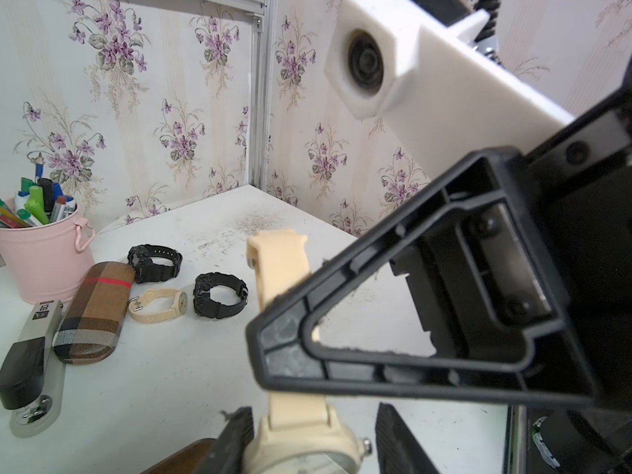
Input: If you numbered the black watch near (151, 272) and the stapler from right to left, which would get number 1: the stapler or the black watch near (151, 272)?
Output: the black watch
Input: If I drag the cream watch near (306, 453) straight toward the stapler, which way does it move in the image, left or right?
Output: left
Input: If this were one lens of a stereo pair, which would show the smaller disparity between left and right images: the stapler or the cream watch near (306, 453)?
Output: the stapler
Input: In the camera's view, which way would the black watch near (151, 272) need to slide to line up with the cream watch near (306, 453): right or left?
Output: right
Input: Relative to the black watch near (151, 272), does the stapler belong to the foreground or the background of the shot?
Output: the foreground
